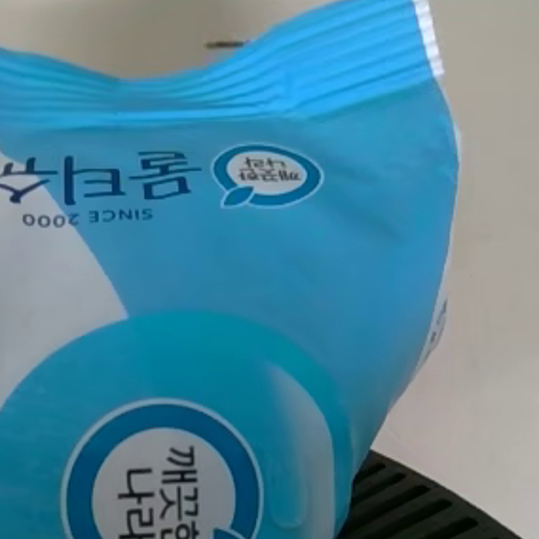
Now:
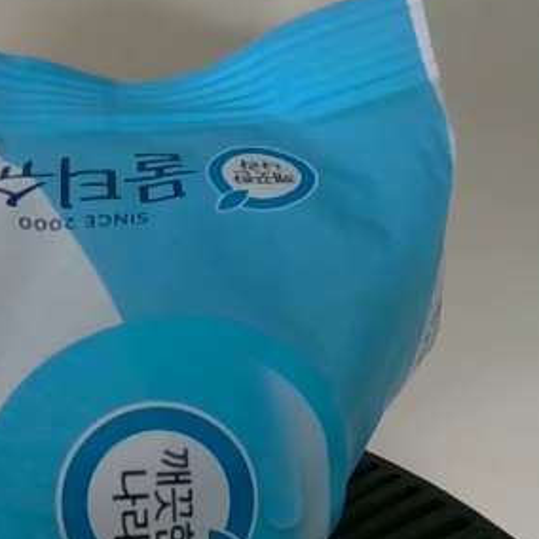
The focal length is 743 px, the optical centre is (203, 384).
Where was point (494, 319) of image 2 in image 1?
out of view
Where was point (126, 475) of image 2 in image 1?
moved
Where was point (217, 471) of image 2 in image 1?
moved
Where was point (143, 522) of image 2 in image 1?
moved
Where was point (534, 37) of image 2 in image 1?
out of view
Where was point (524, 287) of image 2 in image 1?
out of view
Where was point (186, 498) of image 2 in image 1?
moved
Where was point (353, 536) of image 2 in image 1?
on the gripper
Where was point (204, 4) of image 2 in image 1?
out of view
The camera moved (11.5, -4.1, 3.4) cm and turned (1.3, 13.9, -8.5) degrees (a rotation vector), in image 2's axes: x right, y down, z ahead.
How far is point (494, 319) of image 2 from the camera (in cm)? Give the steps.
Same point in image 1: out of view, so can't triangulate
Depth ≈ 15.7 cm
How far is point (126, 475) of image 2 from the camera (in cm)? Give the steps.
Same point in image 1: it moved, so can't triangulate
Depth ≈ 7.6 cm
